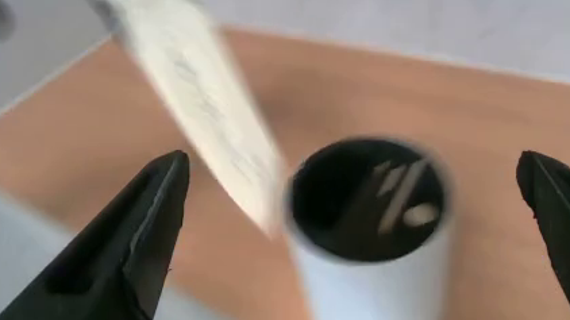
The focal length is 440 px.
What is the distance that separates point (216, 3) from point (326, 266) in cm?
84.5

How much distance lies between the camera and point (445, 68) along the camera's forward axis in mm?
811

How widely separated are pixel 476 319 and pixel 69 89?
3.226ft

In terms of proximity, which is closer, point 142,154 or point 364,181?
point 364,181

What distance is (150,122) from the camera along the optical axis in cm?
92.1

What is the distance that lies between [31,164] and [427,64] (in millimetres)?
799

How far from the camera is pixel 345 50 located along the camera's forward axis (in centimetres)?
92.0

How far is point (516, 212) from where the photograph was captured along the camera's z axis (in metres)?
0.563

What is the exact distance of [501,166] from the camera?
627mm

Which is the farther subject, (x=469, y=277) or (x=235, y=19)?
(x=235, y=19)

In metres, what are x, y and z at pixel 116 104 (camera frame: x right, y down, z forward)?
(-0.364, -0.120, 1.002)

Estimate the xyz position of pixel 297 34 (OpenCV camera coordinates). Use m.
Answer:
(0.030, -0.271, 0.962)

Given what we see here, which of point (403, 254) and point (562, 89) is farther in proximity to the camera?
point (562, 89)

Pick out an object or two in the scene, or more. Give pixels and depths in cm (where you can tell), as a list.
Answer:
- white ribbed cylindrical holder (374, 284): 34.7 cm
- cream-coloured knife (197, 80)

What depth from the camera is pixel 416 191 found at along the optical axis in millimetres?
384

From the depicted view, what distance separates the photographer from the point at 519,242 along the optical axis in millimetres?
532

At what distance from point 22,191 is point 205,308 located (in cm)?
49.2

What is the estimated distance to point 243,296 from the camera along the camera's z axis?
1.873ft
